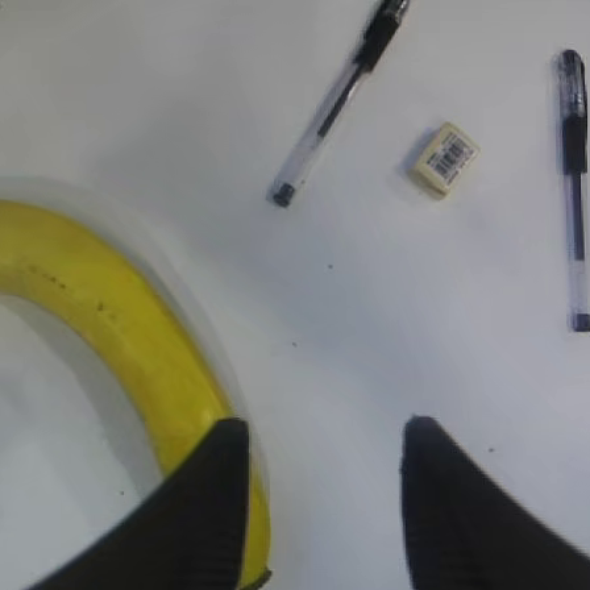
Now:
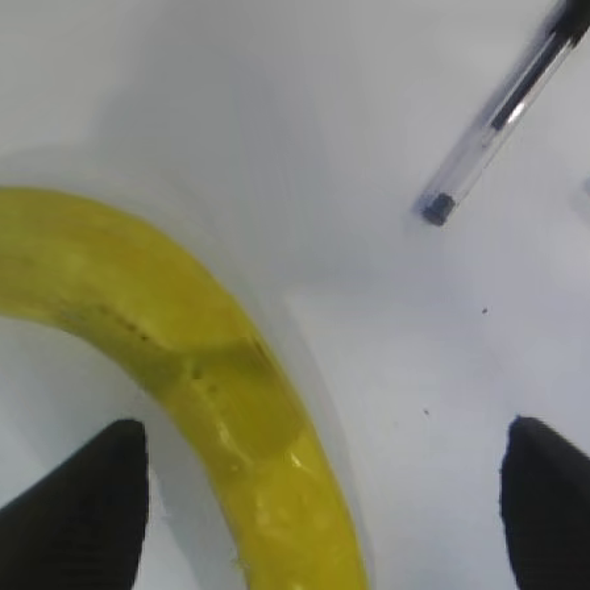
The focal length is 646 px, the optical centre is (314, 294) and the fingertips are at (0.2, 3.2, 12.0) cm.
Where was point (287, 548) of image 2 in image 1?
[178, 421]
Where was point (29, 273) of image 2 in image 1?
out of view
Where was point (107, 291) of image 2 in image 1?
[37, 259]
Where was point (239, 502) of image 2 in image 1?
[143, 396]
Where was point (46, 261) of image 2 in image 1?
out of view
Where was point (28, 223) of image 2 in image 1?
out of view
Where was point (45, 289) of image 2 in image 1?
out of view
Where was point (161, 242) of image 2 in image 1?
[73, 226]
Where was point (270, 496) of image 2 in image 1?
[162, 385]
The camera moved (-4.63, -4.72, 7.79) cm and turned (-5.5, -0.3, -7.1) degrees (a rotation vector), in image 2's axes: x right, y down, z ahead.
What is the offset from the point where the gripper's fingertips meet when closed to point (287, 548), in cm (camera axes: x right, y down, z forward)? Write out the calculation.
Same point in image 1: (178, 421)
Lens distortion: small
Corrected for the turn = (178, 421) rotated by (5.5, 0.3, 7.1) degrees = (173, 340)
Parallax in y = 340 - 548 = -208 px
Pixels from centre = 340 - 294 = 46 px
Depth = (focal length · move down - pixels from centre · move ahead) / parallax = (646 · (-4.72) - 46 · 7.79) / (-208) = (-3049.12 - 358.34) / (-208) = -3407.46 / (-208) = 16.4 cm
Right of the camera = (x - centre x) · depth / focal length = (287 - 314) · 16.4 / 646 = -0.7 cm
Down from the camera = (y - centre y) · depth / focal length = (548 - 294) · 16.4 / 646 = 6.4 cm
Offset = (right, down, depth) - fingertips = (-0.7, 6.4, 16.4) - (0.2, 3.2, 12.0) = (-0.9, 3.2, 4.4) cm
Between the fingers? no
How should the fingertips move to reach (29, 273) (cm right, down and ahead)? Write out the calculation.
Same point in image 1: out of view, so can't triangulate
Estimated depth ≈ 15.6 cm
Right of the camera = (x - centre x) · depth / focal length = (29 - 314) · 15.6 / 646 = -6.9 cm
Down from the camera = (y - centre y) · depth / focal length = (273 - 294) · 15.6 / 646 = -0.5 cm
Offset = (right, down, depth) - fingertips = (-6.9, -0.5, 15.6) - (0.2, 3.2, 12.0) = (-7.1, -3.7, 3.6) cm
Between the fingers? no
